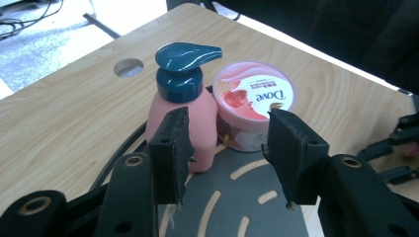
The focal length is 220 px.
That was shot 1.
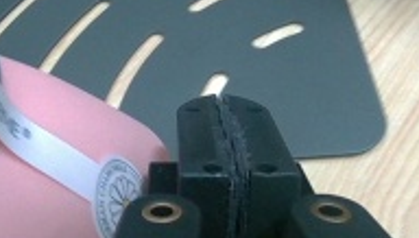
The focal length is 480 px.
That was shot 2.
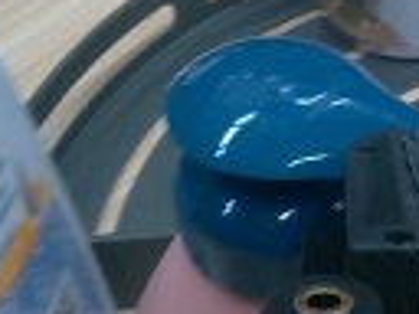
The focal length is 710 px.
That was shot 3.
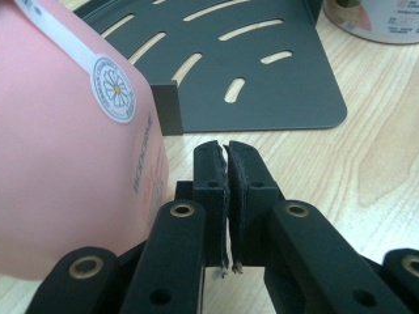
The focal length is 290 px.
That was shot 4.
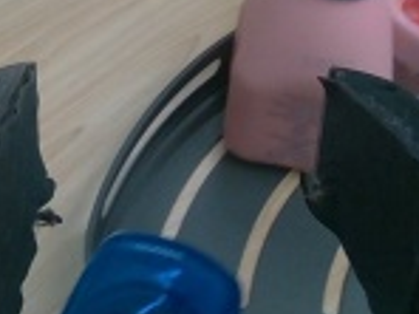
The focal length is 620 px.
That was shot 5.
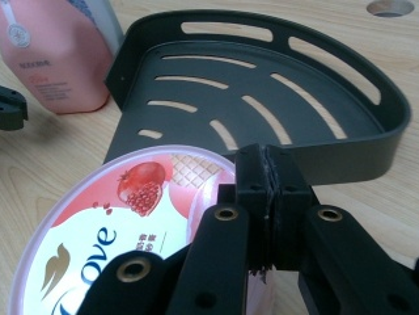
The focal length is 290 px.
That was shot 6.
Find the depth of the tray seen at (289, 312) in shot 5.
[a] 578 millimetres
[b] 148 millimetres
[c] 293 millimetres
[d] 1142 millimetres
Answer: c
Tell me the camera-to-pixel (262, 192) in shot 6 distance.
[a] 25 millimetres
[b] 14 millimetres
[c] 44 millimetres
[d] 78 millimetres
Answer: d
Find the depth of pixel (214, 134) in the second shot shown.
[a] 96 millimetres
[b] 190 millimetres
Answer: a
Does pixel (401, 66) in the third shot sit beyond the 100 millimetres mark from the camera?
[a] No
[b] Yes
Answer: b
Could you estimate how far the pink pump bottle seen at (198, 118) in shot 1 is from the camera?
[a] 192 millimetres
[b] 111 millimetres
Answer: a
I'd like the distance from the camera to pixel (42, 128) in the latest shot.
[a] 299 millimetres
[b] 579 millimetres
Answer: a
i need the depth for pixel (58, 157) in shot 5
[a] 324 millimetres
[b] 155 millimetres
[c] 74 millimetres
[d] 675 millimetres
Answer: a
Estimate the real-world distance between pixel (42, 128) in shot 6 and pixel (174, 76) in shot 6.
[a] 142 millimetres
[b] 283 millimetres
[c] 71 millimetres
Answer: a
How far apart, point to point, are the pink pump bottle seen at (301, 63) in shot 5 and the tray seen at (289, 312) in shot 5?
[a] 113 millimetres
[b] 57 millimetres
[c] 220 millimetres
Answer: a
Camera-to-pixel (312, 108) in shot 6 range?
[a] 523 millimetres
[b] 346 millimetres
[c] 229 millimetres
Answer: c
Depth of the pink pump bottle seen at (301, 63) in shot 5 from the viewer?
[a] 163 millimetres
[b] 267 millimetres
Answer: b
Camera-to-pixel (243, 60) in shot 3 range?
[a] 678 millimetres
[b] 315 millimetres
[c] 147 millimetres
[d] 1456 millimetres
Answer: c
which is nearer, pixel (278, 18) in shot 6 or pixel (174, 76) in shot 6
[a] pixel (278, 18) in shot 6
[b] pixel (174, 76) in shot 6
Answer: a
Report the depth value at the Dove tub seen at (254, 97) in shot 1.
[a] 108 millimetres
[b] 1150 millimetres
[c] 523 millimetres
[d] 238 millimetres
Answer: d
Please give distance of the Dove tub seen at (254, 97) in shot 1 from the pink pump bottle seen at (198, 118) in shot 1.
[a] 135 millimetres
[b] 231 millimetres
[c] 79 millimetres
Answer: c
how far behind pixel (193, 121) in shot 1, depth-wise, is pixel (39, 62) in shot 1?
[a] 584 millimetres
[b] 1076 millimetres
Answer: b
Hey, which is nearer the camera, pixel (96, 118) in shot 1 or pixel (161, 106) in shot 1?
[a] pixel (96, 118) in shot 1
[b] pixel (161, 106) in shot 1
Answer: b
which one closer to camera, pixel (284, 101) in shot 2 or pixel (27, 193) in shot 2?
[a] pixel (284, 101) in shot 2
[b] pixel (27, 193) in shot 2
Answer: b
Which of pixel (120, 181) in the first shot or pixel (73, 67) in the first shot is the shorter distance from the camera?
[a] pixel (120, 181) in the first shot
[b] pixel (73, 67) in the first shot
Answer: a
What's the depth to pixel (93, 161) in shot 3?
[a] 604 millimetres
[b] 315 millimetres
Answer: b
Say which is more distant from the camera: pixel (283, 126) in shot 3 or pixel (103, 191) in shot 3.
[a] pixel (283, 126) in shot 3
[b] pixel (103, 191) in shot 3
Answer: b
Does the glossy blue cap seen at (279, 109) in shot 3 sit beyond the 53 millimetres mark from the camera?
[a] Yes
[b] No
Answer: a
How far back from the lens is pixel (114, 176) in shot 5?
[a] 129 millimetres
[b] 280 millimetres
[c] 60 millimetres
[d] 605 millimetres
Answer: b
